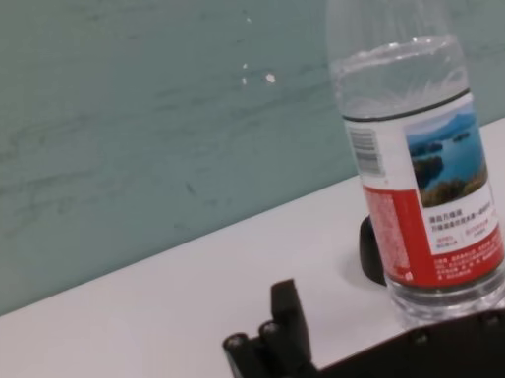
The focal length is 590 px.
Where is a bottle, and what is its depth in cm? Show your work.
Position in the image: (404, 100)
Edges: (346, 124), (472, 98)
Span in the image = √((472 - 346)² + (124 - 98)²) = 129 px
Real span ≈ 5.9 cm
Distance = focal length · real span / span in the image = 590 · 5.9 / 129 = 27.0 cm
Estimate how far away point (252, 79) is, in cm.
56.1
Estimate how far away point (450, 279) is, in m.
0.287
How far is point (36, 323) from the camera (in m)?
0.474
